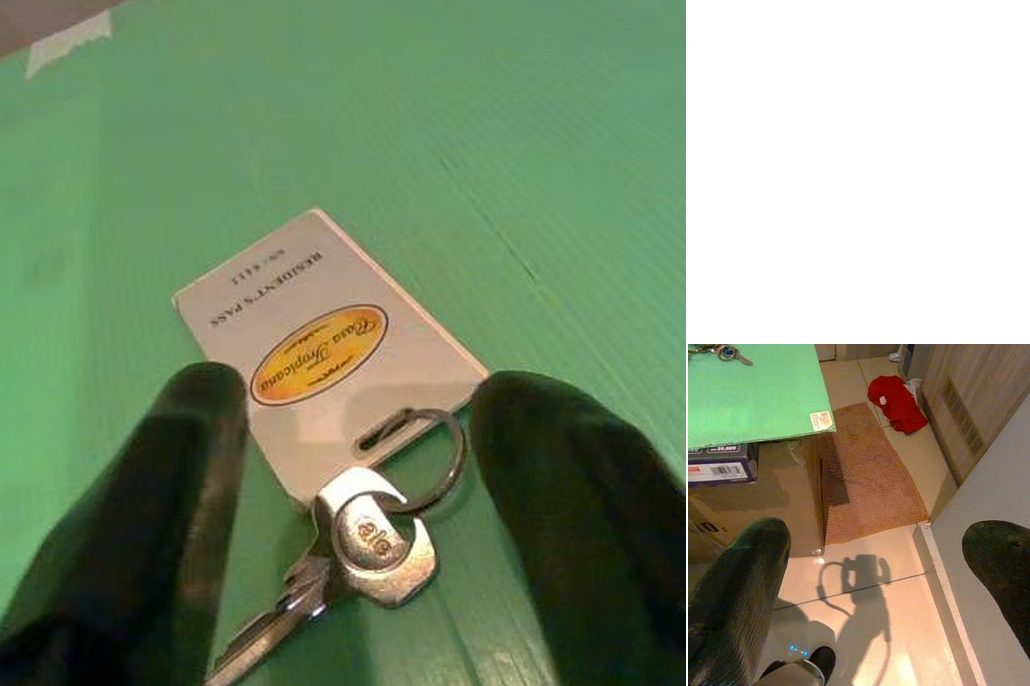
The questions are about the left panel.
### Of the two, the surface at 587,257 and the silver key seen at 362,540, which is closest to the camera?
silver key seen at 362,540

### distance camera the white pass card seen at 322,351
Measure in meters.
0.167

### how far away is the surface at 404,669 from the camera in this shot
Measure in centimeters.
11.9

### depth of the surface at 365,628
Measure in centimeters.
12.4

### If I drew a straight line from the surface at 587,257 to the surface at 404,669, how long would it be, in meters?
0.112

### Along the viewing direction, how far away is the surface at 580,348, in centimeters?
15.7

